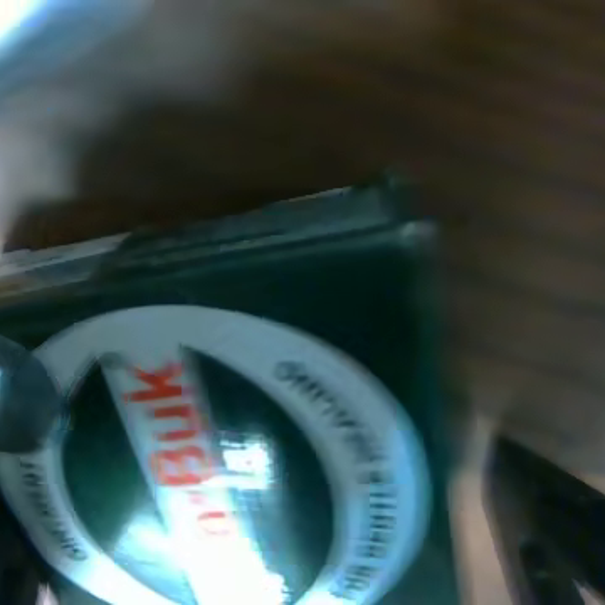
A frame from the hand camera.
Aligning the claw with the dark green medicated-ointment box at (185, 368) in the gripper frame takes 0.8 centimetres to the left and 3.9 centimetres up.
